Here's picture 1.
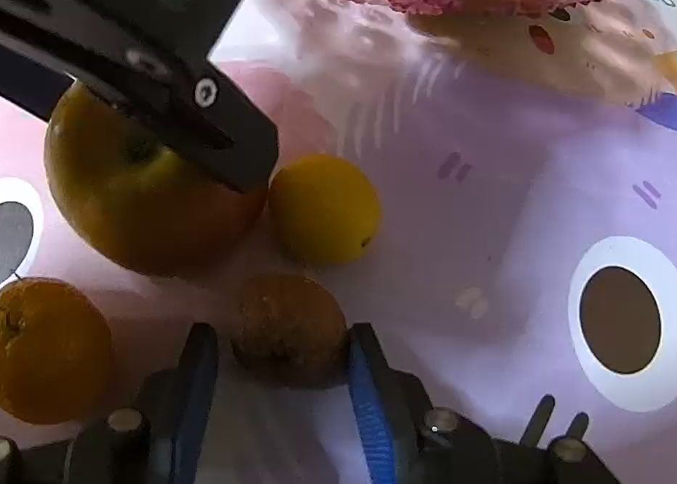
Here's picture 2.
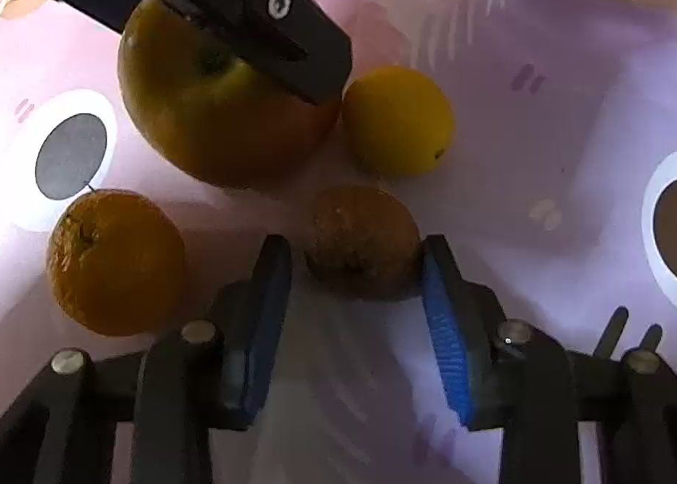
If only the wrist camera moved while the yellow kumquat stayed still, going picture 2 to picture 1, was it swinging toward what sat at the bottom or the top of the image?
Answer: the top
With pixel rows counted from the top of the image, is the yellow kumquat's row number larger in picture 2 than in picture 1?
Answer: no
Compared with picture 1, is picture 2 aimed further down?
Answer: yes
